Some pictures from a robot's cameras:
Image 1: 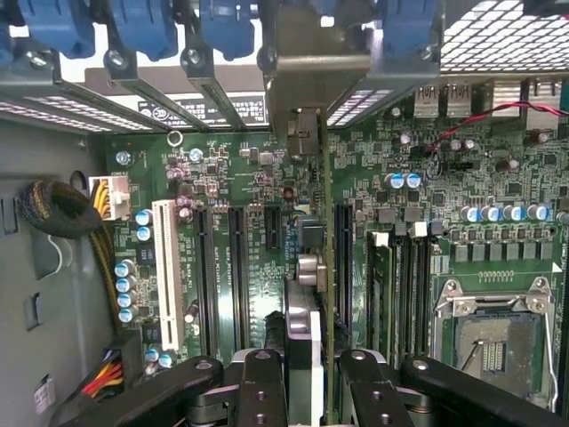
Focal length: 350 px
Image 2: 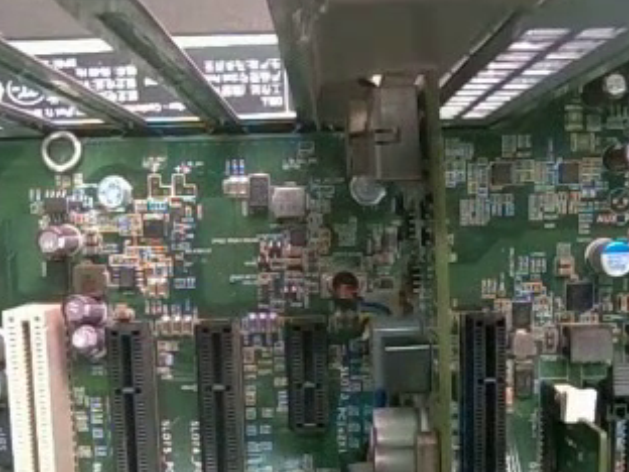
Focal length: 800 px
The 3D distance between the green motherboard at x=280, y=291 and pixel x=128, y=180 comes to 4.3 cm.
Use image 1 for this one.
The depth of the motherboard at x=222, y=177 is 20.2 cm.
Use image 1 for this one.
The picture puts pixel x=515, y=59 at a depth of 14.4 cm.
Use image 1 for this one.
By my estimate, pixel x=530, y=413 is 7.8 cm from the camera.
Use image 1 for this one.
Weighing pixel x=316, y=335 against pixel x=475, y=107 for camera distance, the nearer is pixel x=316, y=335.
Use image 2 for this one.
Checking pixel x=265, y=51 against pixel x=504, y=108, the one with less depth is pixel x=504, y=108.
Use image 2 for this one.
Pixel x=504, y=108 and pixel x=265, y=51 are 5.9 cm apart.
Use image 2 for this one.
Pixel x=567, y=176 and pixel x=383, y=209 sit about 4.3 cm from each other.
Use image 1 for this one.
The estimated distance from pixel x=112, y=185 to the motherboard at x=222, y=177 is 5.8 cm.
